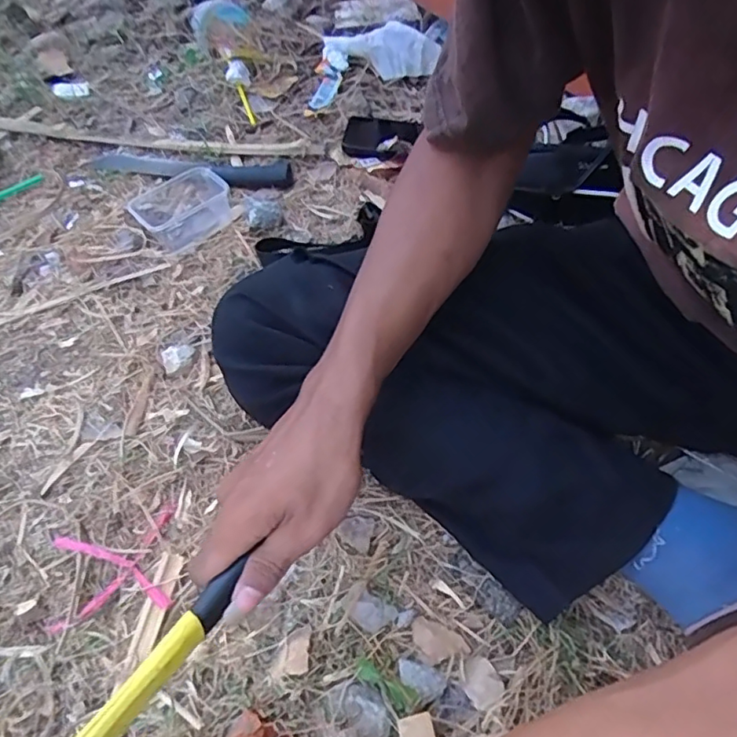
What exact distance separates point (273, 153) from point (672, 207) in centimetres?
57.7

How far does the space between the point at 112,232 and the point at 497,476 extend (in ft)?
1.793

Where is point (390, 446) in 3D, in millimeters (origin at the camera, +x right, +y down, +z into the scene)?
(16, 56, 409)

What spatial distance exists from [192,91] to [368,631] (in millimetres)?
805

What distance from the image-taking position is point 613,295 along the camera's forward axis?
0.428m

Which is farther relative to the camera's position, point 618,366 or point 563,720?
point 618,366

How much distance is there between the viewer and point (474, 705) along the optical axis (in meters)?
0.371

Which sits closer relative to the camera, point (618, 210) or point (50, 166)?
point (618, 210)

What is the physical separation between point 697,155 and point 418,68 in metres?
0.708

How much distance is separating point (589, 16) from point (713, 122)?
0.255ft

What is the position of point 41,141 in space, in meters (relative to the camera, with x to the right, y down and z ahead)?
(-0.458, -0.318, 0.794)

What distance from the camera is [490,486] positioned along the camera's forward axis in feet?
1.322

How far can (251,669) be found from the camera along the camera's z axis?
39.4 cm

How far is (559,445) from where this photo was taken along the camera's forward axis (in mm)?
405

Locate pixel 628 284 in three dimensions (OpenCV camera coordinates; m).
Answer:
(0.197, -0.064, 0.429)

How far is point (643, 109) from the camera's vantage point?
0.905ft

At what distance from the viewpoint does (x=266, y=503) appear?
305 millimetres

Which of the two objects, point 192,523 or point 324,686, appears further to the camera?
point 192,523

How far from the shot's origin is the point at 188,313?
23.54 inches

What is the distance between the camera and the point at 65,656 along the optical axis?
40.5 centimetres

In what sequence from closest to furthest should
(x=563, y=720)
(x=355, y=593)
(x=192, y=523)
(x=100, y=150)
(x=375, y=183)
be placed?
(x=563, y=720)
(x=355, y=593)
(x=192, y=523)
(x=375, y=183)
(x=100, y=150)

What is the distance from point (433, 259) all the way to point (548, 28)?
0.136 metres

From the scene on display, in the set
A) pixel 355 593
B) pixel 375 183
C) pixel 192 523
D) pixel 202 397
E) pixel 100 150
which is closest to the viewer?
pixel 355 593
